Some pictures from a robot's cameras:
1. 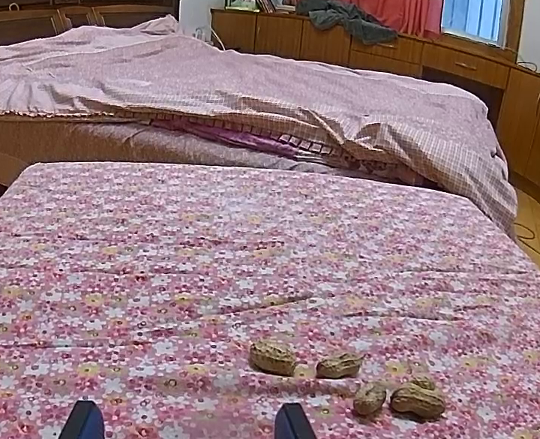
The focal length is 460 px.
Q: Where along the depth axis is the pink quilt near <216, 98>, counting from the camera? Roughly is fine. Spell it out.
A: One hundred seventeen centimetres.
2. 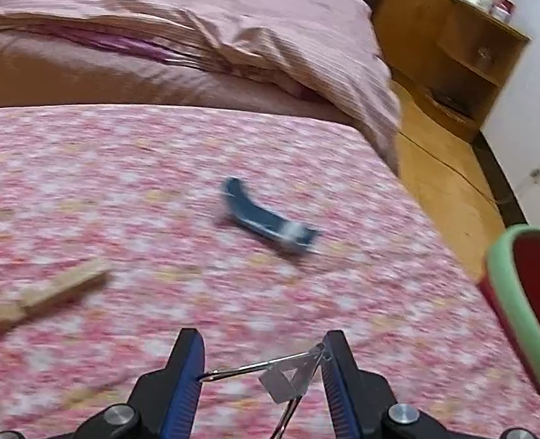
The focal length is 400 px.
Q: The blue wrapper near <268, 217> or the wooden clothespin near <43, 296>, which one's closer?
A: The wooden clothespin.
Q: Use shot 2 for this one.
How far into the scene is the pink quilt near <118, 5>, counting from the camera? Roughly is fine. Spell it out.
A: Seventy-six centimetres.
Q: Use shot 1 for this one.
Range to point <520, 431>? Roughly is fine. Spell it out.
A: Twenty-three centimetres.
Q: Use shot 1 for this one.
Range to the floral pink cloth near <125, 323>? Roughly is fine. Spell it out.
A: Twenty-seven centimetres.
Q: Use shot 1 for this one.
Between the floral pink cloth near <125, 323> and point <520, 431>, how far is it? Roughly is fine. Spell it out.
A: Twenty-six centimetres.
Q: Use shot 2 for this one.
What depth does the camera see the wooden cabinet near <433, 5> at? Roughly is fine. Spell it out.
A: Two hundred thirty-two centimetres.
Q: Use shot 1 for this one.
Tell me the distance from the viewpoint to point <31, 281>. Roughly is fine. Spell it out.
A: Twenty-nine centimetres.
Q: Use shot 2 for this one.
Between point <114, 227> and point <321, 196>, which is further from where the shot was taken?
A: Point <321, 196>.
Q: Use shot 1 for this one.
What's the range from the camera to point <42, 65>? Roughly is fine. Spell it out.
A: One hundred sixty-five centimetres.
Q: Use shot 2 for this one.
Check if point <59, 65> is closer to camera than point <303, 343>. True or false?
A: False.
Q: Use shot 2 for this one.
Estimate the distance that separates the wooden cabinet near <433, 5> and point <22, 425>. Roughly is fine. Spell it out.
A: Two hundred ninety-nine centimetres.
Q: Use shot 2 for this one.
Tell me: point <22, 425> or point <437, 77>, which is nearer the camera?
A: Point <22, 425>.
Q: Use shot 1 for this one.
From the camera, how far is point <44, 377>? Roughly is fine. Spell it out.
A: Twenty-two centimetres.
